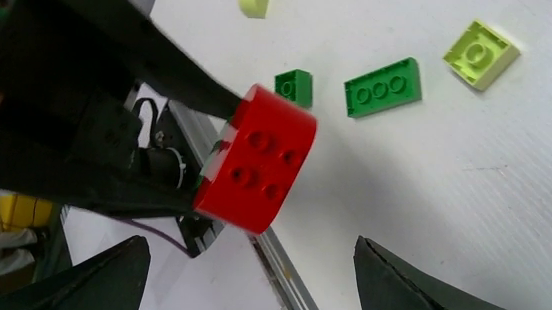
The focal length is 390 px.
Someone facing the camera is told to glance toward the green brick at pixel (391, 86). With 12 o'clock straight ahead, should they glance nearer 3 o'clock or 9 o'clock?
A: 3 o'clock B: 9 o'clock
Answer: B: 9 o'clock
To move the view from the green brick at pixel (391, 86) over to the small red lego at pixel (251, 173), should the camera pan left or right?
A: right B: left
Answer: B: left
If the two objects were slid sideways until they lined up along the camera's line of sight, which would block the other from view, the small red lego at pixel (251, 173) or the green brick at pixel (391, 86)?
A: the green brick B: the small red lego
Answer: B: the small red lego
